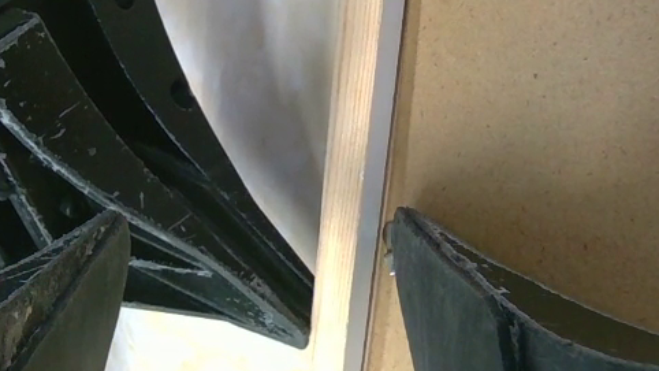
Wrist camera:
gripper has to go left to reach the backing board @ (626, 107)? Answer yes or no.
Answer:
no
